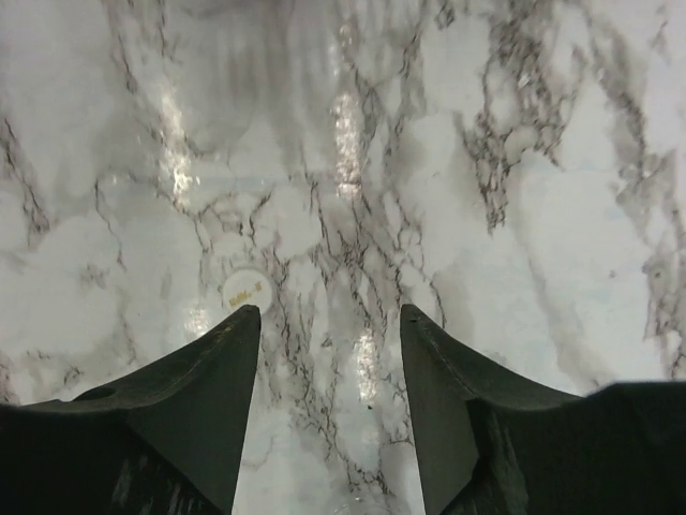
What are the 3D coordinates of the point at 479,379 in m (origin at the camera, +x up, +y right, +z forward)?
(-0.023, 0.026, 0.081)

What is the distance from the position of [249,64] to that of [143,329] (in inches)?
6.50

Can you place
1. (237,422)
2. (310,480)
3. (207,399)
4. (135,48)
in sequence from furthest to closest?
(310,480), (135,48), (237,422), (207,399)

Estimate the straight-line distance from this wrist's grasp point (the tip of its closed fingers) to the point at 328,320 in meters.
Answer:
0.103

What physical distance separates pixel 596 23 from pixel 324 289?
22.5 centimetres

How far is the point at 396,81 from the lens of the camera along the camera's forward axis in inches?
9.55

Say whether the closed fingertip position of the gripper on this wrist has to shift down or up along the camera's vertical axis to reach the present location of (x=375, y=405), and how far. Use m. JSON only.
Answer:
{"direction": "down", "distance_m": 0.069}

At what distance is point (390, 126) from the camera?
9.62 inches

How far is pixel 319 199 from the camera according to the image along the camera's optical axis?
24.5 centimetres

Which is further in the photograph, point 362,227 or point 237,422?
point 362,227

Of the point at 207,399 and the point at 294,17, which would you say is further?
the point at 294,17

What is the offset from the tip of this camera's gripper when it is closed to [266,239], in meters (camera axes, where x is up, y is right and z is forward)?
(0.031, -0.040, 0.097)

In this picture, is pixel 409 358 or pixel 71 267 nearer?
pixel 409 358

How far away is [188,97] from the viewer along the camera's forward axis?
0.780 ft

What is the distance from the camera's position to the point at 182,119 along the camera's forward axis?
0.239m

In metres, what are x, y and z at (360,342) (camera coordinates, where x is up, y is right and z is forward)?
(-0.050, 0.009, 0.252)

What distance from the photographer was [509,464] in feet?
0.179

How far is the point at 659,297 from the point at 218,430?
277 mm

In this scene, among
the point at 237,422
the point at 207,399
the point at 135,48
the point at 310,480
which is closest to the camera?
the point at 207,399

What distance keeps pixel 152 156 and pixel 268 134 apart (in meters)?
0.067

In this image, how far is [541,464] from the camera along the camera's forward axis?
0.160 feet

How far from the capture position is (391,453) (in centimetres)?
25.8

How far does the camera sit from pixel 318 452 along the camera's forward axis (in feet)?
0.840

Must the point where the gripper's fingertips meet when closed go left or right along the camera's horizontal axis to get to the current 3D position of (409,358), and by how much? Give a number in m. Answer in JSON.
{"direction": "right", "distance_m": 0.025}

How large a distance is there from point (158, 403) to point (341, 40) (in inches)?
8.98

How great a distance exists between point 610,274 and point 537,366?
72 millimetres

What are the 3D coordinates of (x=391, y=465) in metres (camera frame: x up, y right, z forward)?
(-0.127, 0.028, 0.259)
